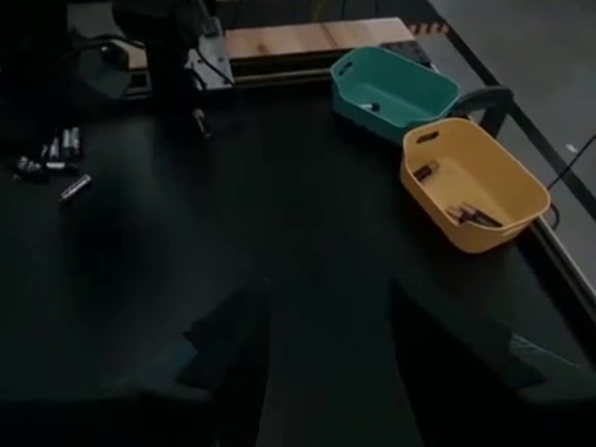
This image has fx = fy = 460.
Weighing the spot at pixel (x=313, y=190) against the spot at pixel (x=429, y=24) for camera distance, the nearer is the spot at pixel (x=313, y=190).
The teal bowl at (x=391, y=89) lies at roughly 65cm from the camera.
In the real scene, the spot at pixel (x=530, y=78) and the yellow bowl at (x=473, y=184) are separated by 205cm, point to point.
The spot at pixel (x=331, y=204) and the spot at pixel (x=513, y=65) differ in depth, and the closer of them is the spot at pixel (x=331, y=204).
